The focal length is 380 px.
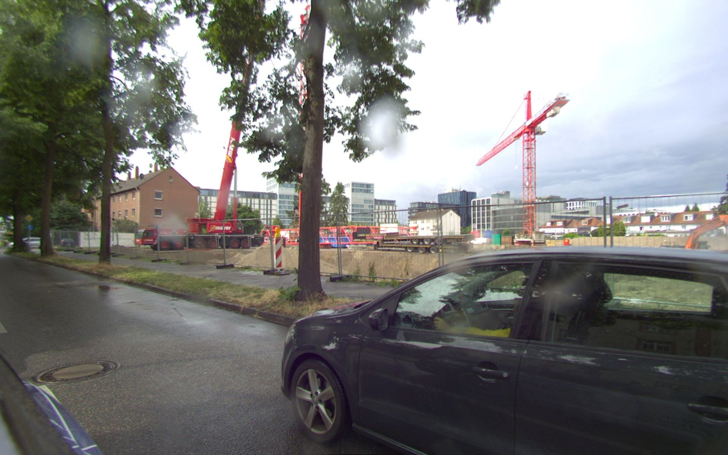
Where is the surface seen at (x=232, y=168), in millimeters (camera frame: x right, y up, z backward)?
(-17242, 7716, -51649)

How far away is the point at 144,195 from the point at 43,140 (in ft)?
134

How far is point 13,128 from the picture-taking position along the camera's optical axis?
2065 centimetres

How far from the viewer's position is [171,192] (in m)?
63.3

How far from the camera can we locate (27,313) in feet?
24.0

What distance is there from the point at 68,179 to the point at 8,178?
12238 mm

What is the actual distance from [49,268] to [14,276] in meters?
4.56

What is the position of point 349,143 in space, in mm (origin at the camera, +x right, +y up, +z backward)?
(-225, 2081, -9789)

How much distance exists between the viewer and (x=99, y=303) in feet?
28.0

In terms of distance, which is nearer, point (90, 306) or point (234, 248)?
point (90, 306)

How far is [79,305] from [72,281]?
5.93 metres

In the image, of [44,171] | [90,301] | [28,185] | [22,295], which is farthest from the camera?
[28,185]

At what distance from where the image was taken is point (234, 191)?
51776mm

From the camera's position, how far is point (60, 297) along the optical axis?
30.9ft

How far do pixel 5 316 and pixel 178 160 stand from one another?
548 inches

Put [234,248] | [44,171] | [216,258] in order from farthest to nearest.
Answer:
[234,248], [216,258], [44,171]

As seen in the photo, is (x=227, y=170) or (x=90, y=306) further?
(x=227, y=170)

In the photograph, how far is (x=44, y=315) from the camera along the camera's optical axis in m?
6.99

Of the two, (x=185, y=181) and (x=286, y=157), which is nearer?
(x=286, y=157)

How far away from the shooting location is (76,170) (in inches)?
1071

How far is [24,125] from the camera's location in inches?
829

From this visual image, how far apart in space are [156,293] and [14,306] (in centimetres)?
289

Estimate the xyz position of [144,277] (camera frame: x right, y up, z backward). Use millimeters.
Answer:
(-7237, -1680, -12813)
